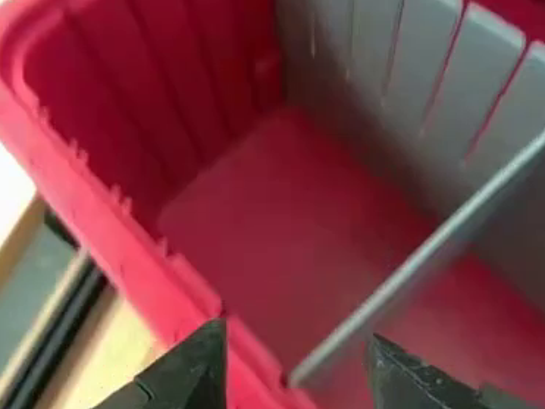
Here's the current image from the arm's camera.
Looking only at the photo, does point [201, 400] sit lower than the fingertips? yes
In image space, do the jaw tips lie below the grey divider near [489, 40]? yes
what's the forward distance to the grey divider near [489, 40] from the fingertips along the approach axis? 134 millimeters
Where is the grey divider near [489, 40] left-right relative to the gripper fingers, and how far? right by 97 millimeters
